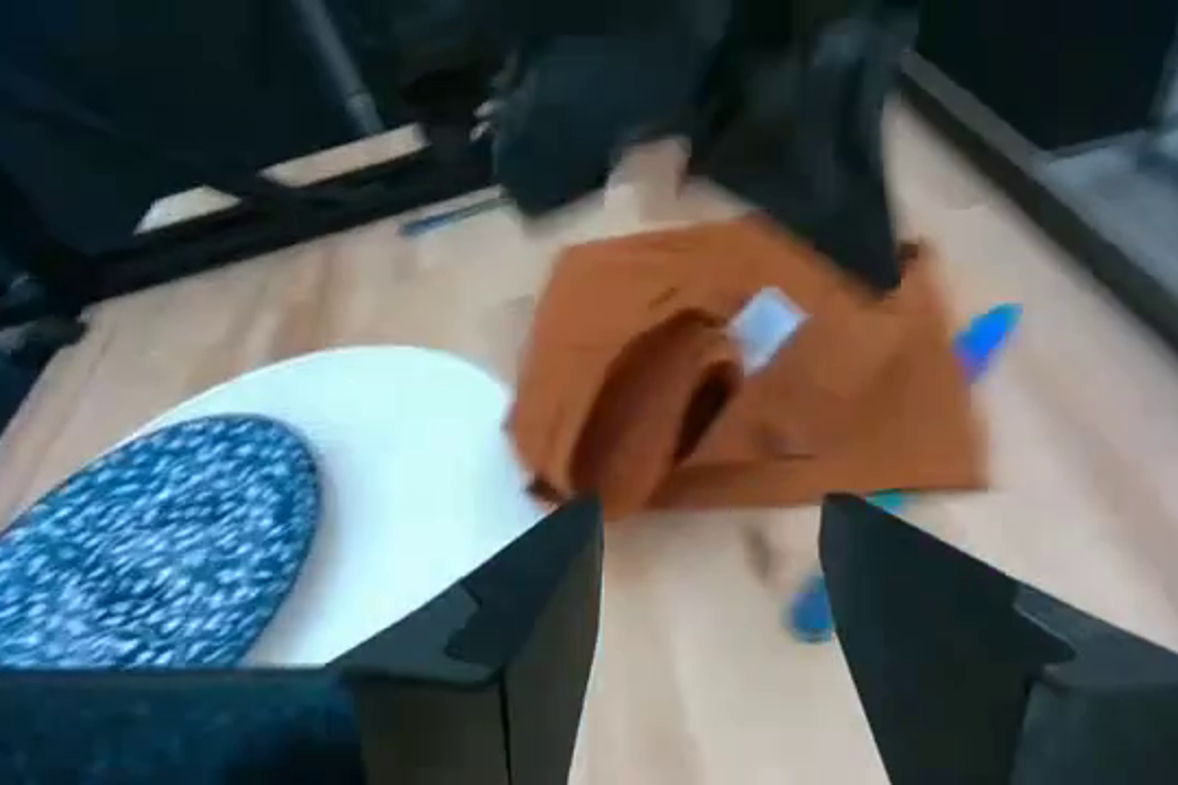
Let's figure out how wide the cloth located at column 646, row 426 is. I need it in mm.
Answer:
roughly 237 millimeters
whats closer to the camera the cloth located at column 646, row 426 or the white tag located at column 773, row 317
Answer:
The cloth is in front.
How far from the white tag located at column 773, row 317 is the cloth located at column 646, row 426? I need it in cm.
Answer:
Estimated: 11.5 centimeters.
